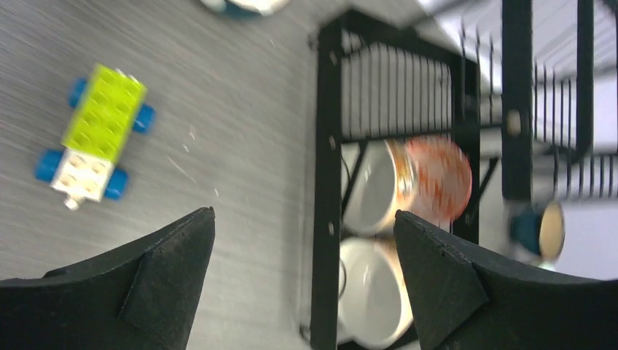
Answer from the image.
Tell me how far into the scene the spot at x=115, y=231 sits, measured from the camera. 0.288 meters
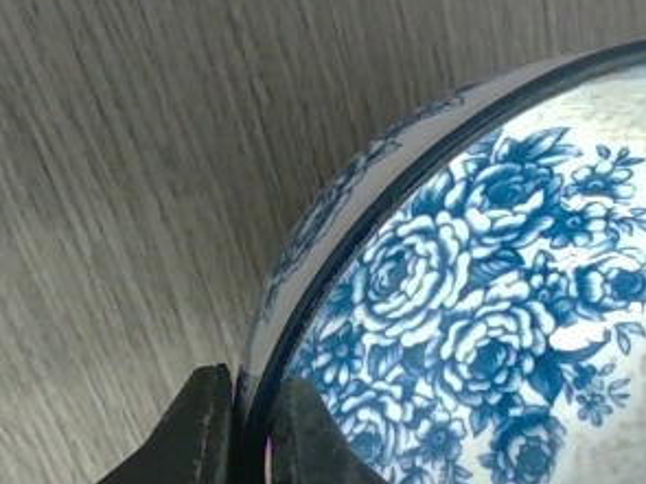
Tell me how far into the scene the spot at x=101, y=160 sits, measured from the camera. 0.163 meters
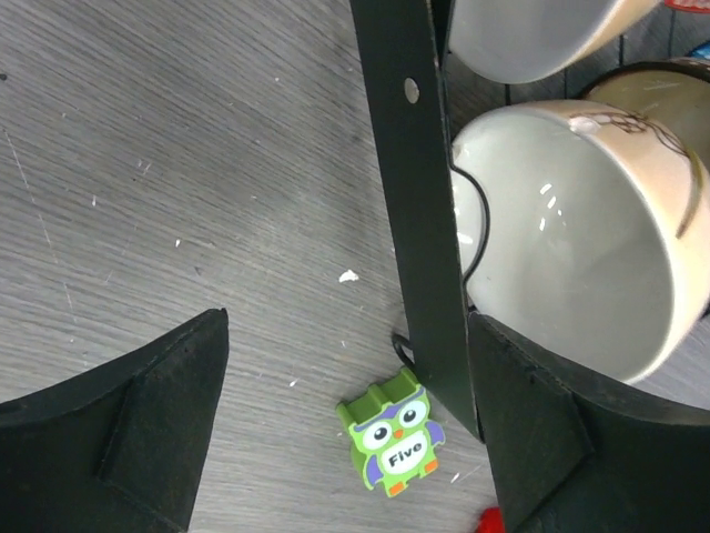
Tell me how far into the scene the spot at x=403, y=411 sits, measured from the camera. 0.263 meters
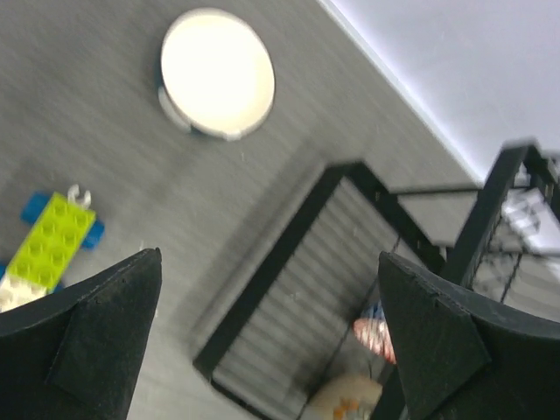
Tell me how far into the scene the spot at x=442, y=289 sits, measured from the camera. 0.099 meters
